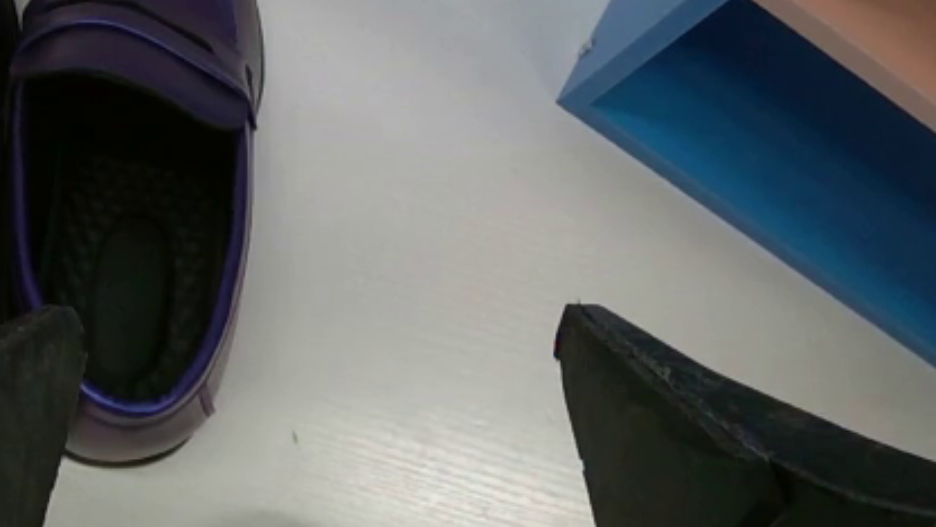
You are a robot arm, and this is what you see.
Question: How much more forward travel do the fingers need to be level with the purple shoe seen at (138,55)?
Answer: Around 158 millimeters

Question: Test item: indicate whether the purple shoe seen at (138,55) is located left or right of the gripper.
Answer: Left

